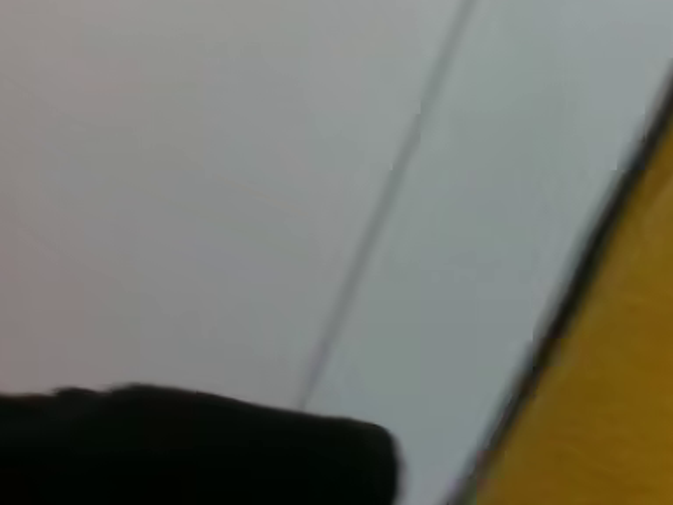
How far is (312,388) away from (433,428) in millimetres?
126

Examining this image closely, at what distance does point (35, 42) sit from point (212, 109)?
0.332 feet

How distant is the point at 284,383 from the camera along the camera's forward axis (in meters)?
0.605

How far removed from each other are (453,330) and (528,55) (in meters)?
0.207

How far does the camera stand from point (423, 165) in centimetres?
67.2

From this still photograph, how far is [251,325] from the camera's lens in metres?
0.581

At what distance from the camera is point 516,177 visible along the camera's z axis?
754mm

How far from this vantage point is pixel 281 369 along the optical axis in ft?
1.973

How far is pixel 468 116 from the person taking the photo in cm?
70.2

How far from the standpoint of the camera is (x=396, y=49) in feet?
2.124

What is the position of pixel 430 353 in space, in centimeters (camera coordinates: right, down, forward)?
(6.1, 6.6, 69.5)

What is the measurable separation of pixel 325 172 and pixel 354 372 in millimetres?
123

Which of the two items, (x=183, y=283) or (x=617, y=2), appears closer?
(x=183, y=283)

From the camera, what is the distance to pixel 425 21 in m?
0.664

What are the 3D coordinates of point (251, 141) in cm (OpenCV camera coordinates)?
(-4.5, -5.9, 57.0)

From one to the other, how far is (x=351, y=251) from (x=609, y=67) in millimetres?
333

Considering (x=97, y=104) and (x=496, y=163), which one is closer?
(x=97, y=104)

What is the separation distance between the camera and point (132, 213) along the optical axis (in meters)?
0.519

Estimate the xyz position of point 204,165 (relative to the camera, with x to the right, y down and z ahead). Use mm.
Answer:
(-67, -44, 547)

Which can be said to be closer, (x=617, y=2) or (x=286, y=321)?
(x=286, y=321)

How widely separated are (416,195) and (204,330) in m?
0.180
